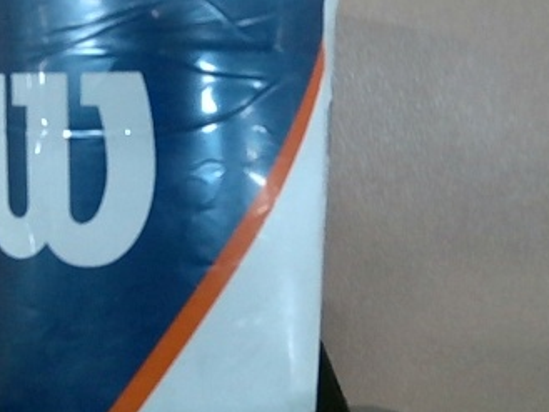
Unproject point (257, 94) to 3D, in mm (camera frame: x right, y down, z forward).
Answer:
(-3, -17, 95)

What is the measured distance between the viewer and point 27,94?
9.2 centimetres

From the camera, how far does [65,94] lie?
90mm

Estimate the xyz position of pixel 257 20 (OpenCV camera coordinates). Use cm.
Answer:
(-0.2, -2.7, 9.3)

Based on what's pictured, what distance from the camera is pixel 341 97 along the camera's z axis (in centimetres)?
18.0

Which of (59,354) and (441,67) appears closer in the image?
(59,354)

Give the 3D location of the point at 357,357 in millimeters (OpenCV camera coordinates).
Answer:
(23, 43, 193)

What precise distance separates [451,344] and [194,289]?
0.120 metres

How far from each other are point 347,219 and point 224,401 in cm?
9.1

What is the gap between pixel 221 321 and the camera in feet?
0.328

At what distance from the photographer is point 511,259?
0.637 feet

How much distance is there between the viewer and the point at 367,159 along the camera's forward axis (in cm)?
18.4

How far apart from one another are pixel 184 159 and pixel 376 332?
11.6cm

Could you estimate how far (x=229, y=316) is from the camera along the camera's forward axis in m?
0.100

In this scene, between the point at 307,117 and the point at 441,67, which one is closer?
the point at 307,117

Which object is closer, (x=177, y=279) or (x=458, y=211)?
(x=177, y=279)

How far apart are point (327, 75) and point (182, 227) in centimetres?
3.6

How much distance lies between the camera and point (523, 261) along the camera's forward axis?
0.195 meters

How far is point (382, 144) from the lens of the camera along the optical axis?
0.183 metres

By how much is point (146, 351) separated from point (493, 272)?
126 millimetres
